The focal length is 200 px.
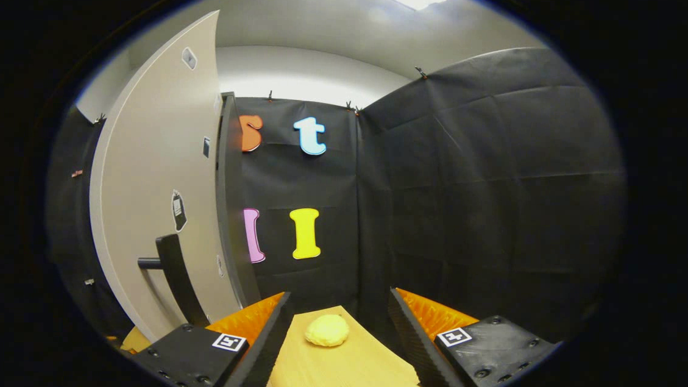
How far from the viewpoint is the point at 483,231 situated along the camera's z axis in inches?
21.25

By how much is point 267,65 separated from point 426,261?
178.0 cm

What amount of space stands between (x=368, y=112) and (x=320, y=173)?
56.9 cm

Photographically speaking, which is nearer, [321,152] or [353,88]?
[321,152]

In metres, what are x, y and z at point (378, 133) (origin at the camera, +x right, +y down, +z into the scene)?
(0.209, -0.407, 1.101)

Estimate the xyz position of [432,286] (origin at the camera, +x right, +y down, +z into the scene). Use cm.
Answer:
(40.5, 46.1, 70.9)

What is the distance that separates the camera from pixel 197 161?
254 mm

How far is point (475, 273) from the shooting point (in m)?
0.542

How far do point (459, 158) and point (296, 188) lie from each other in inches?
32.88

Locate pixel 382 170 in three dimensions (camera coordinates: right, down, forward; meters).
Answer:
(0.219, -0.151, 1.080)

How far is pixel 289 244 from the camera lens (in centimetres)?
101.7

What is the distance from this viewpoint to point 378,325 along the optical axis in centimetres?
100.8

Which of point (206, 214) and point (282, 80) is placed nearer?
point (206, 214)

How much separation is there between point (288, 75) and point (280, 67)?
0.416ft

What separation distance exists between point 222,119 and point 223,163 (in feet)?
0.428

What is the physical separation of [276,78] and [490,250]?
5.409ft

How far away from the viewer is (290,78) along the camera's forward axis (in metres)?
1.175

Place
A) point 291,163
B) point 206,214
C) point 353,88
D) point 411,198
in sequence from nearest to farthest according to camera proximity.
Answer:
point 206,214 < point 411,198 < point 291,163 < point 353,88

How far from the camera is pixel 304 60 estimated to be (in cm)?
128.2

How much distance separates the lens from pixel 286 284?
3.192 feet

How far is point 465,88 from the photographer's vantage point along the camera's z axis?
21.41 inches

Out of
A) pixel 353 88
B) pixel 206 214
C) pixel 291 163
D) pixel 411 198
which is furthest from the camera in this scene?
pixel 353 88

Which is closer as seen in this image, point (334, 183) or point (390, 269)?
point (390, 269)
